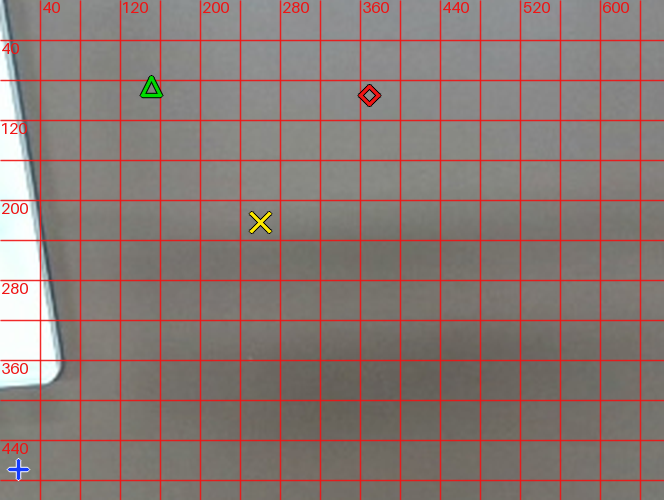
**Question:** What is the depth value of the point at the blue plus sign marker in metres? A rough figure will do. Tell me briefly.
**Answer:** The camera is 0.61 meters from the point at the blue plus sign marker.

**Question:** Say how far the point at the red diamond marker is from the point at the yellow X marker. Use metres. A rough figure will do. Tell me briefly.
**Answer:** Straight line: 0.10 meters.

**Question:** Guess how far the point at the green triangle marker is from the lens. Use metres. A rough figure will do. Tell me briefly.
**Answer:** About 0.54 meters from the camera.

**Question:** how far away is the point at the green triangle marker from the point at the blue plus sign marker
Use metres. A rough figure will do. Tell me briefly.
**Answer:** They're about 0.26 meters apart.

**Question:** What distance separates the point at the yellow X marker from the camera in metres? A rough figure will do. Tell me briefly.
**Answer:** The camera is 0.55 meters from the point at the yellow X marker.

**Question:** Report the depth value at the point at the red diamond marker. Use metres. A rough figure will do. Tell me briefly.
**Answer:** Looks like 0.53 meters.

